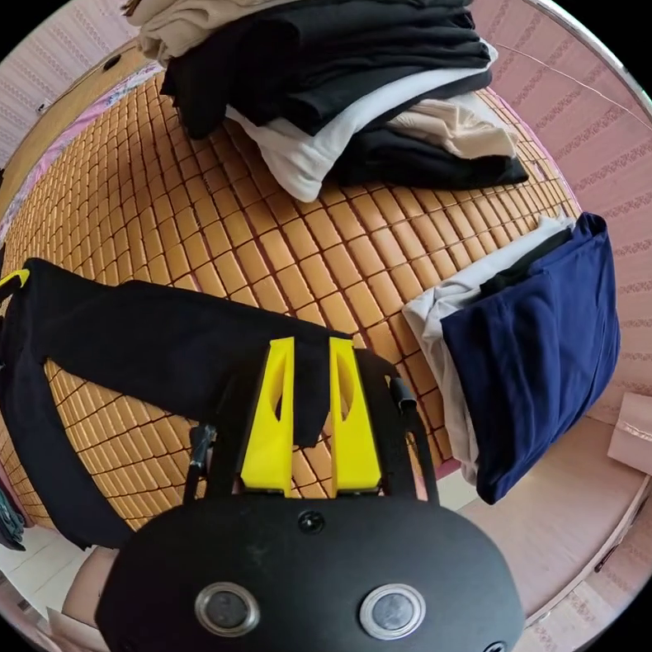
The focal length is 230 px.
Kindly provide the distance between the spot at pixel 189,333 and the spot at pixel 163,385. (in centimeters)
Somewhere around 5.7 centimeters.

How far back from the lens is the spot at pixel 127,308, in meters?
Roughly 0.180 meters from the viewpoint.

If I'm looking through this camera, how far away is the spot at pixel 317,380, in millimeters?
Estimated at 181 millimeters.

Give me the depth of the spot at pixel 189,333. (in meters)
The camera is 0.180 meters from the spot at pixel 189,333.

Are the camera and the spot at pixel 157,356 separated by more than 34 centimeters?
No.

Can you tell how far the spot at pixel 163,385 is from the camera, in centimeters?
17.7 centimeters, roughly.

